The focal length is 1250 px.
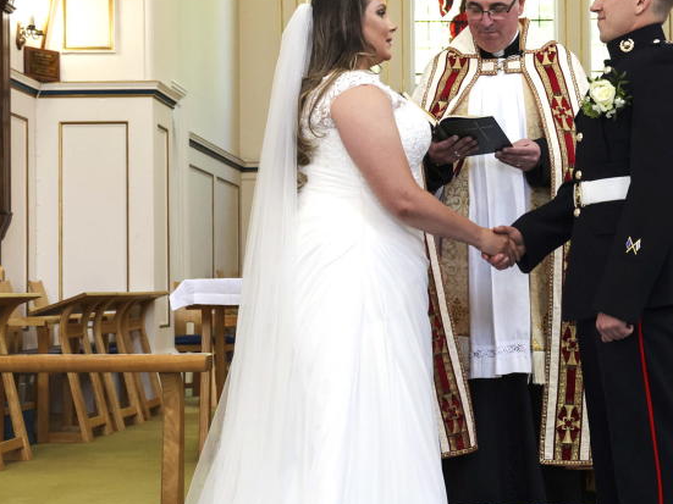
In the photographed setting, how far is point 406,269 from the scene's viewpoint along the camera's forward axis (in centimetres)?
310

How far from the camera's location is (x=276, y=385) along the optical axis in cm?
304

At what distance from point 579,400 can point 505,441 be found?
0.94 ft

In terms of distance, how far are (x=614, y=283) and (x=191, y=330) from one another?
24.3 ft

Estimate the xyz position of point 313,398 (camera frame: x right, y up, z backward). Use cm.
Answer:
(-5, -35, -297)

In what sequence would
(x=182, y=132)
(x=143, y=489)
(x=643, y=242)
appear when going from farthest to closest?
1. (x=182, y=132)
2. (x=143, y=489)
3. (x=643, y=242)

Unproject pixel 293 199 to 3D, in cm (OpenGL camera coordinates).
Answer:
(-10, 13, -310)

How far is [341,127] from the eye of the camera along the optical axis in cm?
301

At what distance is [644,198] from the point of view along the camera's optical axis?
2809 mm

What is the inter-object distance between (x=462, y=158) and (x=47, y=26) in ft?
19.8

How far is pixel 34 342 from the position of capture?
793 cm

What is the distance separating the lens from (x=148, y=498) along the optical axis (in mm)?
4937

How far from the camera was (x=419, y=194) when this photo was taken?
302 cm

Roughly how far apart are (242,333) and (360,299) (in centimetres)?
34

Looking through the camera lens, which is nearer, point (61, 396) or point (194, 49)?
point (61, 396)

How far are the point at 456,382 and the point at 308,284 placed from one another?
0.99 meters

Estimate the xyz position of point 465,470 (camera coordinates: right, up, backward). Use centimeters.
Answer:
(41, -69, -394)

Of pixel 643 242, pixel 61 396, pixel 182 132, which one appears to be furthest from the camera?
pixel 182 132

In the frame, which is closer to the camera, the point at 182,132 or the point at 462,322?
the point at 462,322

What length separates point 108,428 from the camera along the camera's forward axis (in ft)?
24.6

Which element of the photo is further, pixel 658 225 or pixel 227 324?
pixel 227 324

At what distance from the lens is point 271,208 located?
122 inches

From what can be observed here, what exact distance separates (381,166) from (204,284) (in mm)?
2999
